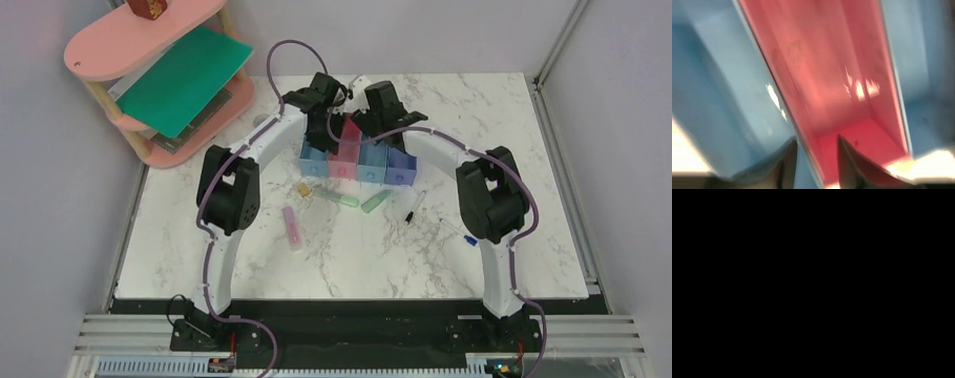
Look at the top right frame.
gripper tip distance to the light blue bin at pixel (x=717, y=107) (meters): 0.096
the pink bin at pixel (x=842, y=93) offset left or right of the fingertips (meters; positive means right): 0.029
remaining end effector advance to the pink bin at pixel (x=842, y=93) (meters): 0.058
